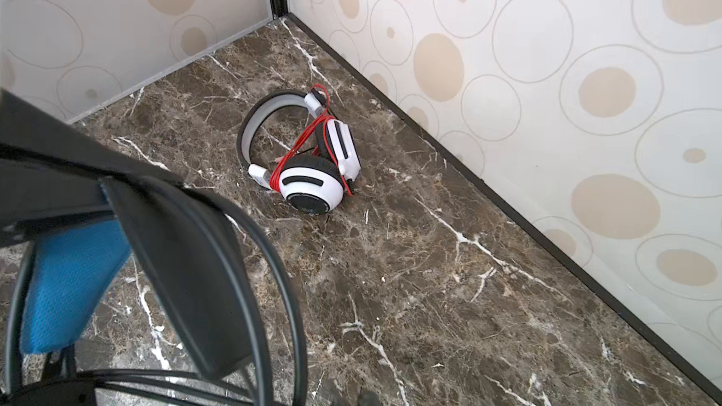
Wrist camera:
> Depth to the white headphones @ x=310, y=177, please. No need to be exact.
Roughly 43 cm.
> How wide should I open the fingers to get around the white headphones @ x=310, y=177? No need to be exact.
Looks like 16 cm.
